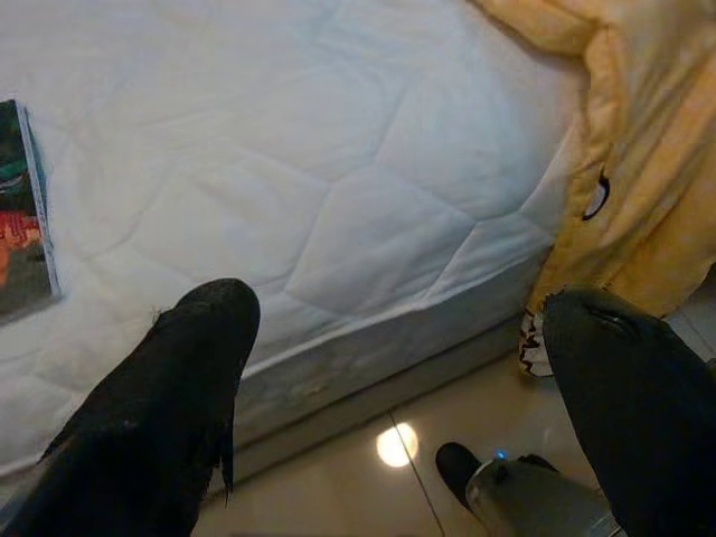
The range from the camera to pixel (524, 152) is 0.327 m.
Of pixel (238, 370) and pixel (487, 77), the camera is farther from pixel (487, 77).
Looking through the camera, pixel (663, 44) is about 0.301 m away.
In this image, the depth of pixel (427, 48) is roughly 0.347 m.
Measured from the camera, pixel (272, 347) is 0.347 m away.
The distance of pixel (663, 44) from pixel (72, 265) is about 0.432 m.
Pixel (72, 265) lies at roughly 0.324 m from the camera.
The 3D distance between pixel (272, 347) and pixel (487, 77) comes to 0.256 m.
